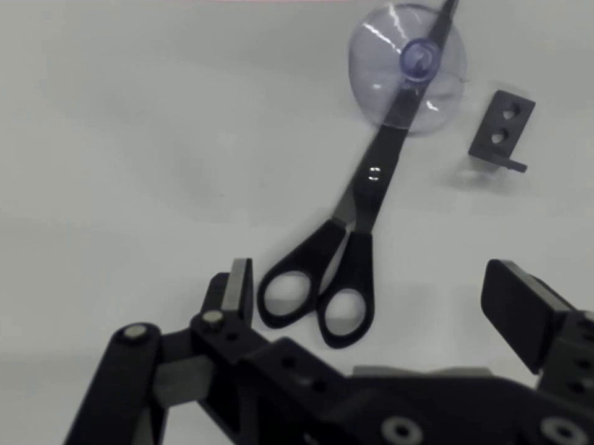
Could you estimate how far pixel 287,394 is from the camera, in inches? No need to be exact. I'd estimate 3 inches.
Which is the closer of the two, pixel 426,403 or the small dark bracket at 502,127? Pixel 426,403 is closer to the camera.
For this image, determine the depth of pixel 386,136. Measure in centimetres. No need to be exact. 17 centimetres or so.
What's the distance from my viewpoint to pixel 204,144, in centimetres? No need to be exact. The camera is 16 centimetres from pixel 204,144.
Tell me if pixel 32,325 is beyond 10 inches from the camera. No.
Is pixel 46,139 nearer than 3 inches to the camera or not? No.
